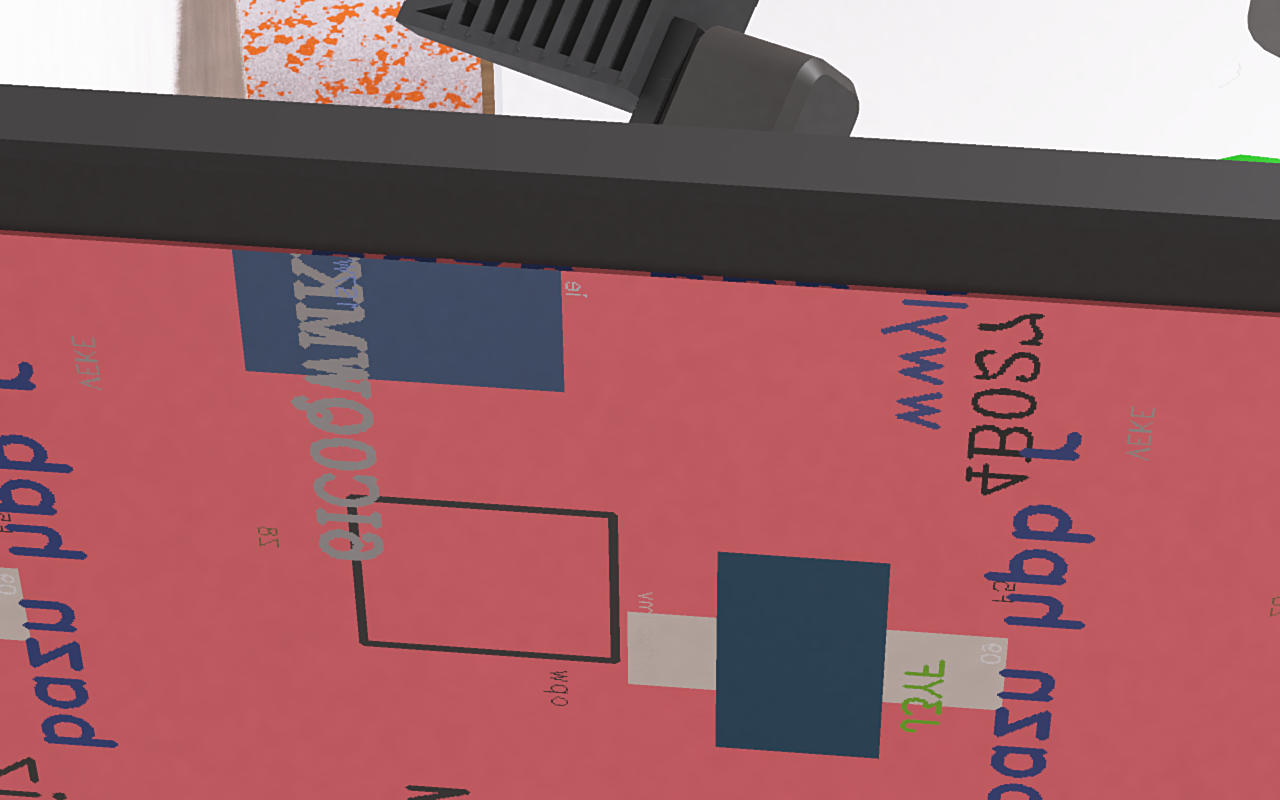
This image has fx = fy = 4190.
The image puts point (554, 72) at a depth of 80.7 cm.
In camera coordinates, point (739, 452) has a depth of 33.6 cm.
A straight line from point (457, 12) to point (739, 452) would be 49.4 cm long.
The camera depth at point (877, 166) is 31.6 cm.
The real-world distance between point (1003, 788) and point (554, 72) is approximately 45.5 cm.
